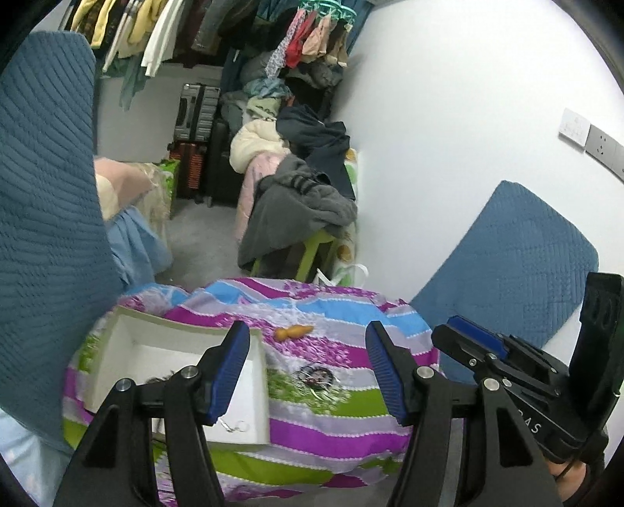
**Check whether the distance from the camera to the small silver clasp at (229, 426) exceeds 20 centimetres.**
yes

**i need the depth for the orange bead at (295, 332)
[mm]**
475 millimetres

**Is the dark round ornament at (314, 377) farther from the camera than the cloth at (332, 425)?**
yes

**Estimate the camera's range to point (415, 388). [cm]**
7.2 centimetres

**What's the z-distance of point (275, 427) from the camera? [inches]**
12.7 inches

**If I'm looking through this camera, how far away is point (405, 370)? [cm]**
8.1 centimetres

